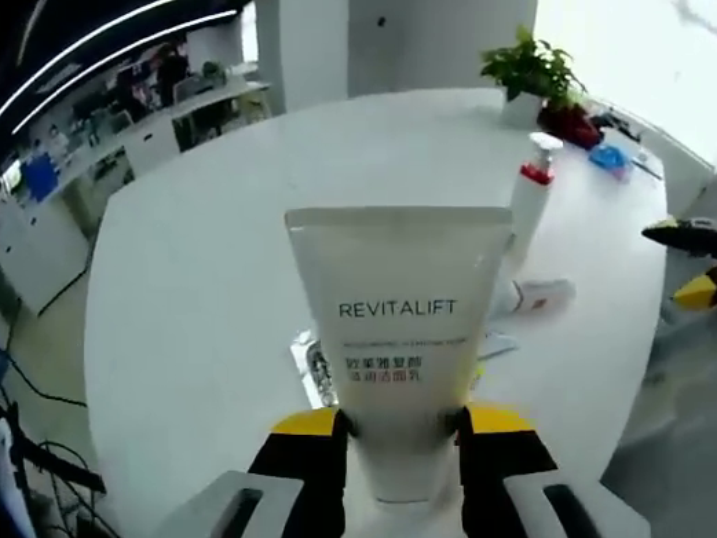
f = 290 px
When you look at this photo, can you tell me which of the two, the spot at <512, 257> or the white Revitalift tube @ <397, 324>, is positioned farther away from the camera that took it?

spot at <512, 257>

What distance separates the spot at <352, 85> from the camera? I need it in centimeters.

311.7

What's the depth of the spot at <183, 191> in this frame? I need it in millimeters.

562

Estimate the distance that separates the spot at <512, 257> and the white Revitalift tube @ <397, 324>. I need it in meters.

0.325

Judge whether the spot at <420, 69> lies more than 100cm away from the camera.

Yep

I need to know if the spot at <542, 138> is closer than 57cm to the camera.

Yep

